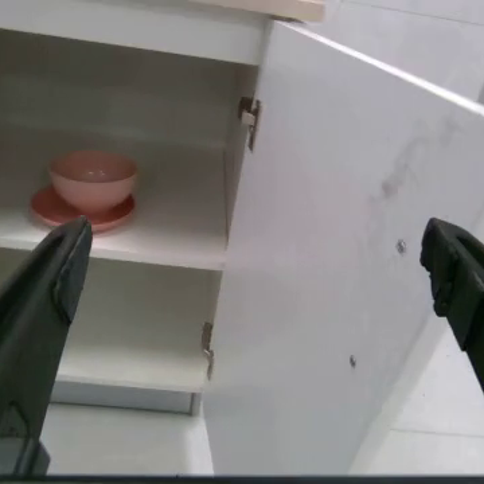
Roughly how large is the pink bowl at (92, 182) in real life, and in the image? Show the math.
Real span ~ 12.4 cm
Edges: (53, 182), (135, 182)
Apparent span = 135 - 53 = 82 px
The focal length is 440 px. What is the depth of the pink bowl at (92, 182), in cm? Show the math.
Depth = focal length * real span / apparent span = 440 * 12.4 / 82 = 66.5 cm
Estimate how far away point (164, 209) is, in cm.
76.6
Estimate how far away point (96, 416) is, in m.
0.854
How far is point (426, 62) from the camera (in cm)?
106.7
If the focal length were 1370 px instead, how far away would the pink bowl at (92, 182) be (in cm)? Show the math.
Depth = focal length * real span / apparent span = 1370 * 12.4 / 82 = 207.2 cm
